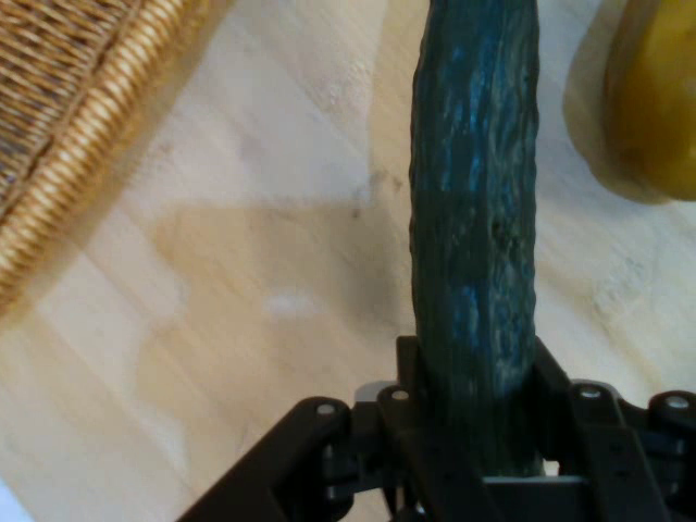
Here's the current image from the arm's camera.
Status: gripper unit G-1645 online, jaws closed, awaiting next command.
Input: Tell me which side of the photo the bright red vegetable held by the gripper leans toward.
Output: The vegetable in the gripper is dark green, not bright red, and it points nearly straight up, slightly right of centre.
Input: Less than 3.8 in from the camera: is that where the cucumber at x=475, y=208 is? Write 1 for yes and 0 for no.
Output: 0
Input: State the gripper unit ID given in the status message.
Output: G-1645
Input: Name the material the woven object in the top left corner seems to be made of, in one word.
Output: Wicker
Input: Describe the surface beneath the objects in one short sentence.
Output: It is a pale, light-coloured wooden surface with shadows across it.
